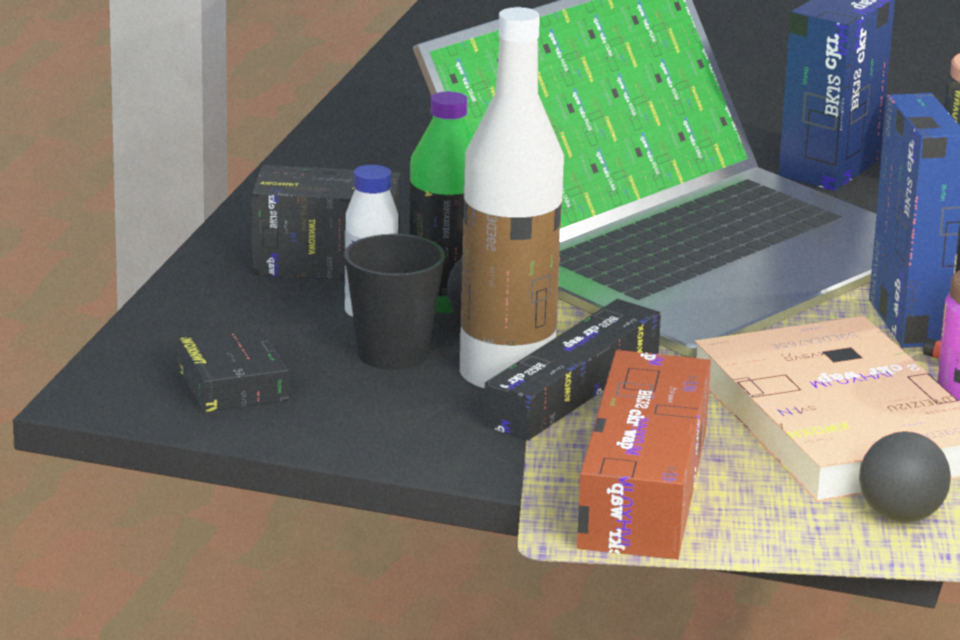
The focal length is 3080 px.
Is the bottle at (511, 215) or is the laptop at (663, 174) the farther one from the camera?
=> laptop
At what distance from the camera does the box at (916, 218) appear in m? Number only.
=> 2.47
Find the distance between the laptop at (663, 174) and the box at (916, 218). Measure in m. Number only.
=> 0.34
Please tell me the depth of the cup at (393, 297) as seen from the camera. Measure in m. Number only.
=> 2.42
What is the depth value of the spot at (575, 253) in m? Number only.
=> 2.64
please estimate depth for the spot at (286, 268)
Measure in m. Number only.
=> 2.61
Judge whether the spot at (128, 434) lies more than 4 metres away from the camera. Return a boolean.
=> false
What's the depth to the spot at (695, 482) in m? Number only.
=> 2.30
